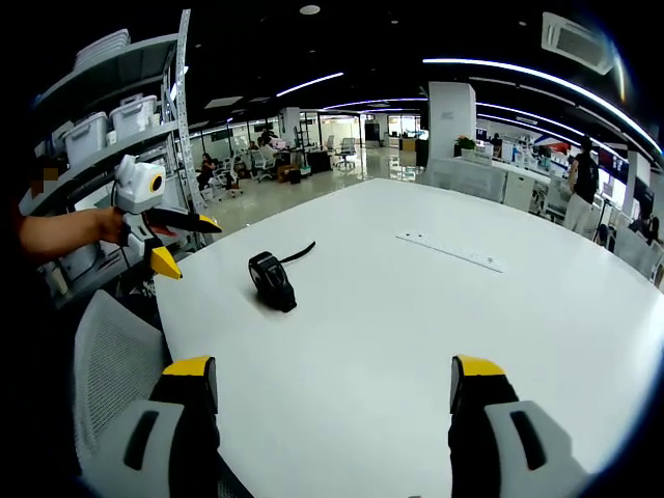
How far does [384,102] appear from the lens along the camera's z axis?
4.922 metres

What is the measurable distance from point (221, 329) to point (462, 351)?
389 mm

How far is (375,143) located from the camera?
533.2cm

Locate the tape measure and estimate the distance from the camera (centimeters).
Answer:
[272,281], 34.5 centimeters

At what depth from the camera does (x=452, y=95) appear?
3.522 m

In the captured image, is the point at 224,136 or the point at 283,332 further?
the point at 224,136

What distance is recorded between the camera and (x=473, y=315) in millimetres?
310

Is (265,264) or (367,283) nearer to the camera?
(265,264)

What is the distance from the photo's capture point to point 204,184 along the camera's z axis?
12.712 ft

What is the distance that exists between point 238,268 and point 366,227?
1.205 ft

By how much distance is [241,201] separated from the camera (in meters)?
3.662

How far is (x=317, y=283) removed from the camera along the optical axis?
1.389 feet

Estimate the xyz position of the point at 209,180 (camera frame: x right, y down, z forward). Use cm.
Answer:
(-267.6, -161.7, 389.4)

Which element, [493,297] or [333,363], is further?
[493,297]

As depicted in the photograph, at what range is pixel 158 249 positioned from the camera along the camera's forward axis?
19.5 cm

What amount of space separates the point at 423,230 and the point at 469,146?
10.546 feet

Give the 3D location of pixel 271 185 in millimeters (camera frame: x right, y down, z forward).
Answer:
(-1394, -1545, 4451)

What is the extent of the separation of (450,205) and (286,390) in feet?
2.674
